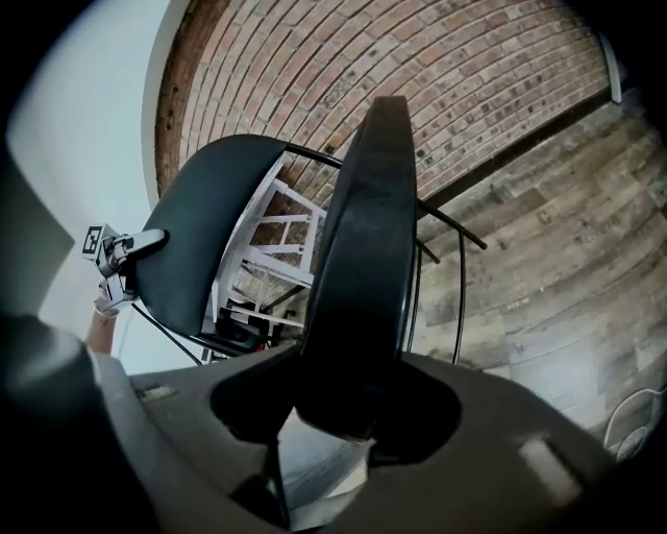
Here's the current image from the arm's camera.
(1) I'm checking: point (470, 266) further than 24 cm from the camera?
(A) No
(B) Yes
Solution: B
(2) I'm checking: point (289, 299) further than 85 cm from the camera?
(A) No
(B) Yes
Solution: B
(3) I'm checking: point (278, 168) further than 140 cm from the camera?
(A) No
(B) Yes
Solution: A
(4) I'm checking: point (266, 328) further than 230 cm from the camera?
(A) Yes
(B) No
Solution: B
(5) I'm checking: point (459, 274) further than 32 cm from the camera?
(A) Yes
(B) No
Solution: A
(6) I'm checking: point (443, 202) further than 56 cm from the camera?
(A) Yes
(B) No
Solution: A
(7) Q: distance between point (467, 207) and point (289, 299)?
(A) 371.4 cm
(B) 263.8 cm
(C) 187.3 cm
(D) 133.0 cm
Solution: C
